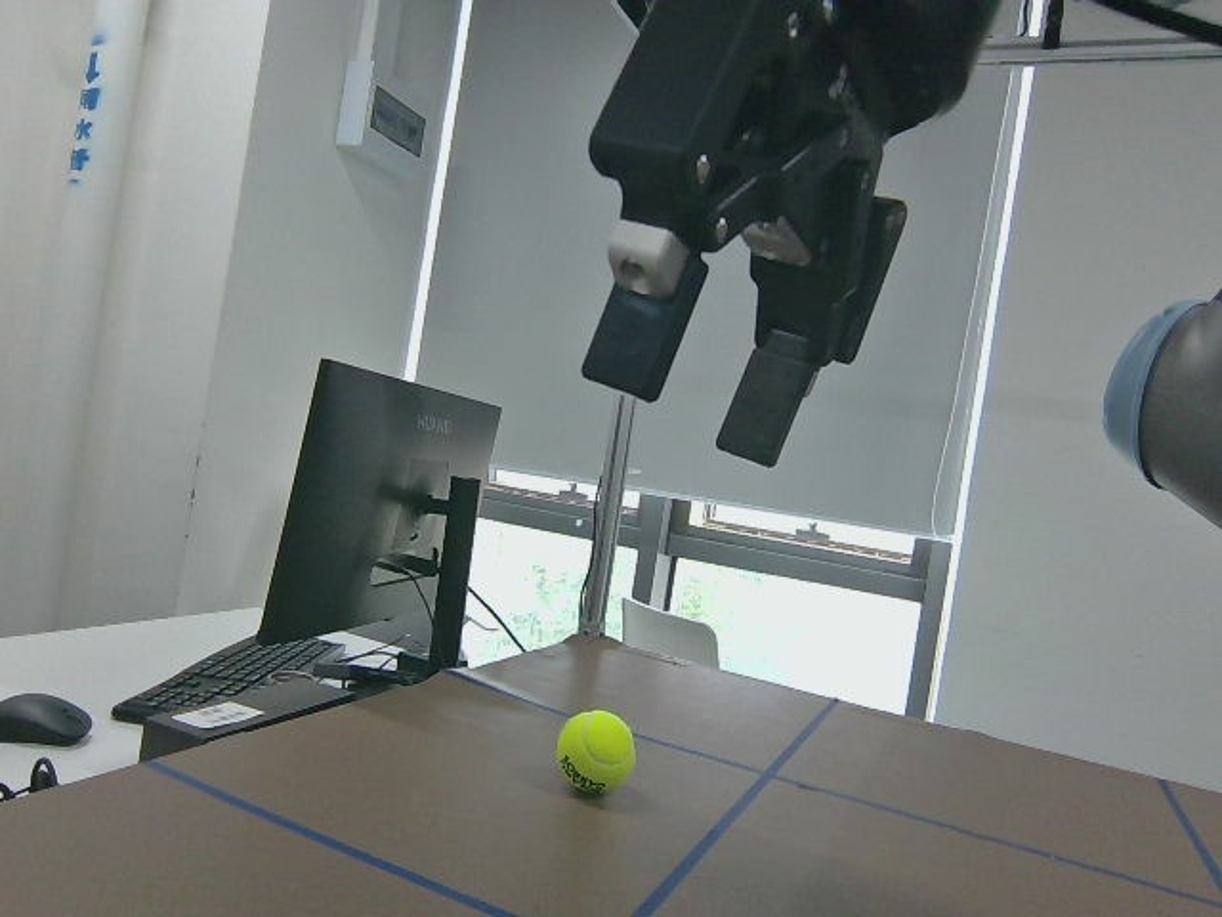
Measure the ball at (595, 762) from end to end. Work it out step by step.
Real size ≈ 6.7 cm
Edges: (595, 711), (595, 793)
Size in the image = 793 − 711 = 82 px
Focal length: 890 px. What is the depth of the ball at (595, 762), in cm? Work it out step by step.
Depth = focal length × real size / size in the image = 890 × 6.7 / 82 = 72.7 cm
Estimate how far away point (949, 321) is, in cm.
225.5
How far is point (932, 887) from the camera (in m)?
0.685
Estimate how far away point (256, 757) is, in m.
0.724
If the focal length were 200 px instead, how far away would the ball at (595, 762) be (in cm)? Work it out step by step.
Depth = focal length × real size / size in the image = 200 × 6.7 / 82 = 16.3 cm
